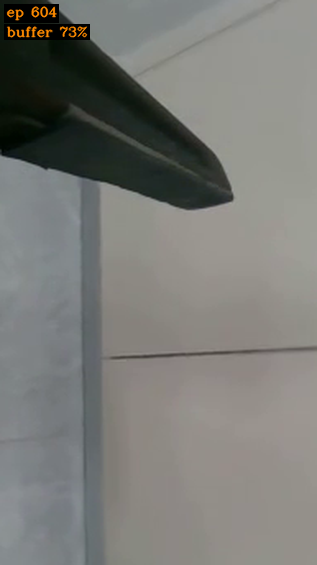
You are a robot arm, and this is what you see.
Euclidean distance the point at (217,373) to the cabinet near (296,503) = 181 millimeters.
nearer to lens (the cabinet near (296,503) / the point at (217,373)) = The cabinet near (296,503).
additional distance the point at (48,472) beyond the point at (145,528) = 118 millimeters.
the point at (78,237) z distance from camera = 932 millimeters.
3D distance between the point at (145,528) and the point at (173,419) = 166 millimeters.
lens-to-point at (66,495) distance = 849 millimeters.
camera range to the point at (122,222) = 802 millimeters.
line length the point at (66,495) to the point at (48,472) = 55 millimeters.
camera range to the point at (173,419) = 698 millimeters.
